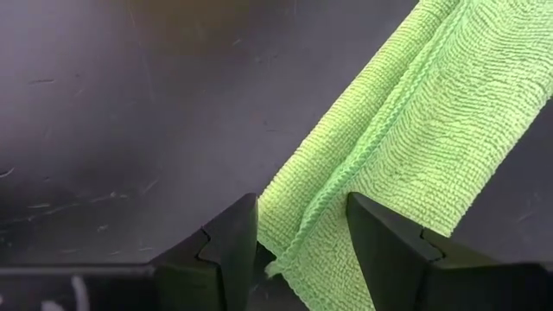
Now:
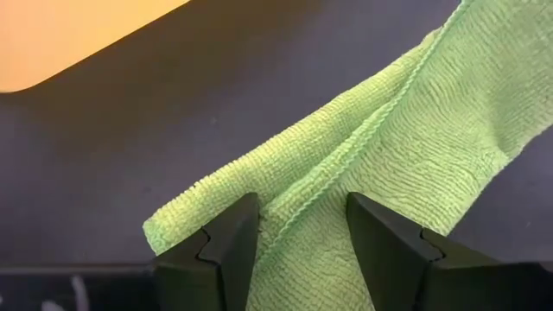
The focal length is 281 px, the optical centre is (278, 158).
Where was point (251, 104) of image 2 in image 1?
out of view
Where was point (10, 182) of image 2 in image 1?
[143, 51]
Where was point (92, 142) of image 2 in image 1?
[189, 17]
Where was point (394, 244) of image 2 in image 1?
on the gripper
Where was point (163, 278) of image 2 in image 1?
on the gripper
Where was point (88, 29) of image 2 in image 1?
out of view
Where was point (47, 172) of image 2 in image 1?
[164, 42]
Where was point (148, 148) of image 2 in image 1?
[230, 18]
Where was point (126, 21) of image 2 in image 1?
out of view
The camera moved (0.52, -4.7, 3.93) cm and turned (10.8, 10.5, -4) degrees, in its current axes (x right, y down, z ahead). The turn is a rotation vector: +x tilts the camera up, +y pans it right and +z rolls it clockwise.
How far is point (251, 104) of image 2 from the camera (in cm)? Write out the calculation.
Same point in image 1: out of view, so can't triangulate
Estimated depth ~ 13.7 cm
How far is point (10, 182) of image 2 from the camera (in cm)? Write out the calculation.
Same point in image 1: (143, 51)
Lens distortion: small
Corrected for the turn = (143, 51) rotated by (-10.8, -10.5, 4) degrees = (90, 89)
Disparity in y = 89 - 182 = -93 px
Pixels from centre = 89 - 158 = -69 px
Depth = (focal length * move down - pixels from centre * move ahead) / disparity = (281 * (-4.7) - (-69) * 3.93) / (-93) = (-1320.7 - (-271.17)) / (-93) = -1049.53 / (-93) = 11.3 cm
